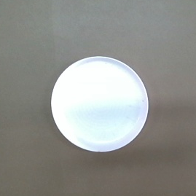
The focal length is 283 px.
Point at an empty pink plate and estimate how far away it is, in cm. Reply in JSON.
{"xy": [98, 104], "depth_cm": 55.4}
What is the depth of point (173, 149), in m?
0.587
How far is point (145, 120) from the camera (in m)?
0.551
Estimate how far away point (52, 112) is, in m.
0.538
